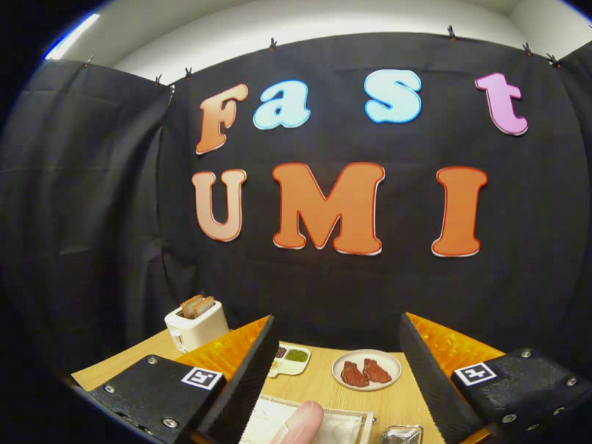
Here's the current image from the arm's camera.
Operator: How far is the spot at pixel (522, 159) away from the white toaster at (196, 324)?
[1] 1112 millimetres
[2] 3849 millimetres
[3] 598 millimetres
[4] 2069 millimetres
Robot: 1
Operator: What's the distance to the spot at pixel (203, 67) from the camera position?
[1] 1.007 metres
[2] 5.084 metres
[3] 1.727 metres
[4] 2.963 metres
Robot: 1
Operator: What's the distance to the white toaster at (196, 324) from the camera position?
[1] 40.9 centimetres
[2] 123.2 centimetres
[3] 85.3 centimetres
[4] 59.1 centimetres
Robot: 4
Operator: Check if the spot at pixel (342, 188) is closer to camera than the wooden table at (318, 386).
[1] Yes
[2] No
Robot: 2
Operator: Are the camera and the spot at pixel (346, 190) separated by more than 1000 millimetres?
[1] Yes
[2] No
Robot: 2
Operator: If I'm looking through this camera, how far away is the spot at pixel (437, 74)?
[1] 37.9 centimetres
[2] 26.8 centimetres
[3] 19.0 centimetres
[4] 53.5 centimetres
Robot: 4
